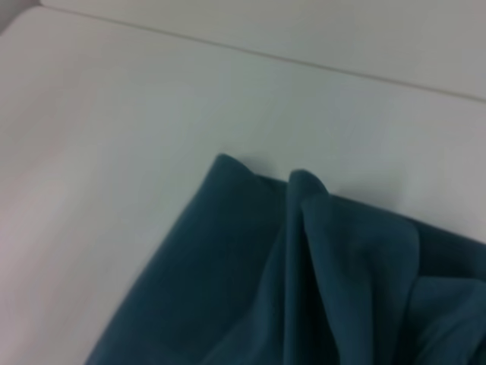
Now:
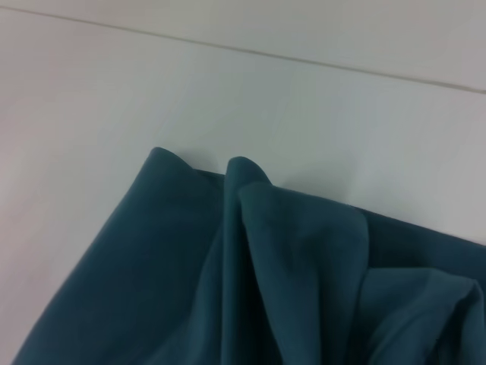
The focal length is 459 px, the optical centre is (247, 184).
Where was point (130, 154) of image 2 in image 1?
[195, 157]
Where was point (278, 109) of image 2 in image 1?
[333, 119]
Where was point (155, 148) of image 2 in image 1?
[219, 155]
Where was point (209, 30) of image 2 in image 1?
[268, 39]
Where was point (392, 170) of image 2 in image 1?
[443, 182]
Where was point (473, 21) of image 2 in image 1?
out of view
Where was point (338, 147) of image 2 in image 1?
[391, 157]
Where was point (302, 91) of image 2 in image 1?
[357, 101]
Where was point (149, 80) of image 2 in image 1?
[212, 86]
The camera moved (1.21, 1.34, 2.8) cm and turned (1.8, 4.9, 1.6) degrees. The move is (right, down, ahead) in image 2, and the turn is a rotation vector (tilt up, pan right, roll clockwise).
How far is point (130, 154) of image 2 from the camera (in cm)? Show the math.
Same point in image 1: (195, 157)
Lens distortion: small
With the camera's turn undone = (195, 157) rotated by (-1.8, -4.9, -1.6) degrees = (154, 173)
Disparity in x = 154 - 130 = 24 px
Pixels from centre = 154 - 247 = -93 px
Depth = (focal length * move right - pixels from centre * move ahead) / disparity = (459 * 1.21 - (-93) * 2.8) / 24 = (555.39 - (-260.4)) / 24 = 815.79 / 24 = 34.0 cm
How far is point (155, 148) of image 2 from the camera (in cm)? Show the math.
Same point in image 1: (219, 155)
Lens distortion: small
With the camera's turn undone = (219, 155) rotated by (-1.8, -4.9, -1.6) degrees = (179, 171)
Disparity in x = 179 - 155 = 24 px
Pixels from centre = 179 - 247 = -68 px
Depth = (focal length * move right - pixels from centre * move ahead) / disparity = (459 * 1.21 - (-68) * 2.8) / 24 = (555.39 - (-190.4)) / 24 = 745.79 / 24 = 31.1 cm
